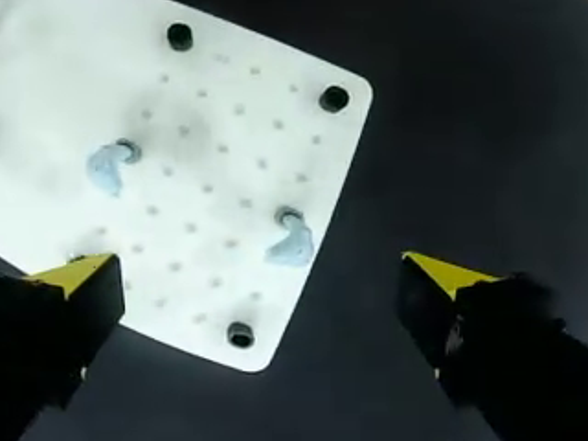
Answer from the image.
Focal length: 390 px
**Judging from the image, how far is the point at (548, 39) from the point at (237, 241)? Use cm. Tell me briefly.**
approx 25.8 centimetres

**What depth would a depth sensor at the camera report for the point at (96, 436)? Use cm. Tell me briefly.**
Depth: 18.0 centimetres.

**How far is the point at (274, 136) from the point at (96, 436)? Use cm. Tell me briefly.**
roughly 20.0 centimetres

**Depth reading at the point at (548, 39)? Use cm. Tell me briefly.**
Approximately 22.1 centimetres.

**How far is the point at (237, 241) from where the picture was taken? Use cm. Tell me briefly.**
Looks like 18.3 centimetres.

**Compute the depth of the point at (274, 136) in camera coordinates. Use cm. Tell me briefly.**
Approximately 18.3 centimetres.

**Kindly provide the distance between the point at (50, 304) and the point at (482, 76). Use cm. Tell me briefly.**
24.2 centimetres or so.

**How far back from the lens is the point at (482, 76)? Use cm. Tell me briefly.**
Approximately 20.9 centimetres.

